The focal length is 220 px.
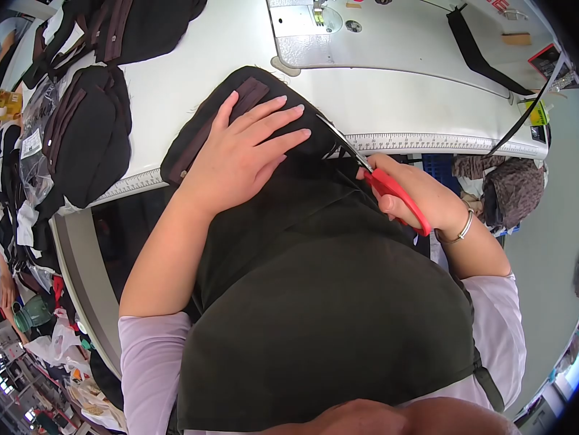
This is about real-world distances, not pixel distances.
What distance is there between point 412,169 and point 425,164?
842 mm

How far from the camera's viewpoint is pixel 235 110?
0.241 meters

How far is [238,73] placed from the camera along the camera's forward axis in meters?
0.233

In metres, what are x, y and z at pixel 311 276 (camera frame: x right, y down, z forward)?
(0.023, 0.059, 0.216)

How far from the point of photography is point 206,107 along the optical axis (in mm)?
241

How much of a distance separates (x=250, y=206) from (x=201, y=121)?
183mm

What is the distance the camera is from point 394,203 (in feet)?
0.671

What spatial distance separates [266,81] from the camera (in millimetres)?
237

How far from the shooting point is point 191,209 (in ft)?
0.743

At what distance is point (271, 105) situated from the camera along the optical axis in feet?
0.763

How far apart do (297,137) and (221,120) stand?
0.299 ft

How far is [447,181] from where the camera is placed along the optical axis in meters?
0.731

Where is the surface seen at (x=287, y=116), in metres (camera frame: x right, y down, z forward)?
(-0.001, -0.114, 0.233)

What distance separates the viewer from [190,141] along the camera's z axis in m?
0.249

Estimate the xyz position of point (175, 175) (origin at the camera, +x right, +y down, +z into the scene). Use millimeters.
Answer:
(-148, -57, 263)
